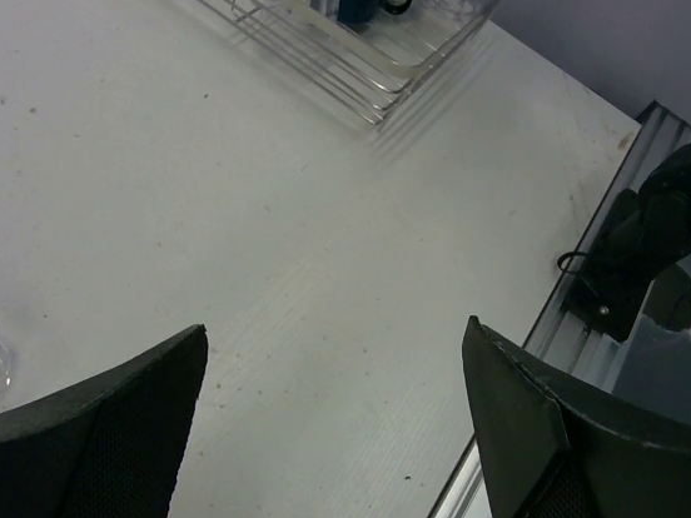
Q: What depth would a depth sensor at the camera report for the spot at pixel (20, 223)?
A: Around 40.5cm
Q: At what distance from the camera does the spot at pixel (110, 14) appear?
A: Around 53.3cm
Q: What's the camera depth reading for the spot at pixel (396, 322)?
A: Around 43.9cm
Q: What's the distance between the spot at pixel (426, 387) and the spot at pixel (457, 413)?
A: Around 3.5cm
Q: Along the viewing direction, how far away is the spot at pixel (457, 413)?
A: Around 41.2cm
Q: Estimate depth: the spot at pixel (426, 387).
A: Around 41.7cm
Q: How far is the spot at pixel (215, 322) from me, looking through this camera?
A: Around 40.2cm
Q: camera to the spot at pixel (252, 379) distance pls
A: Around 38.7cm
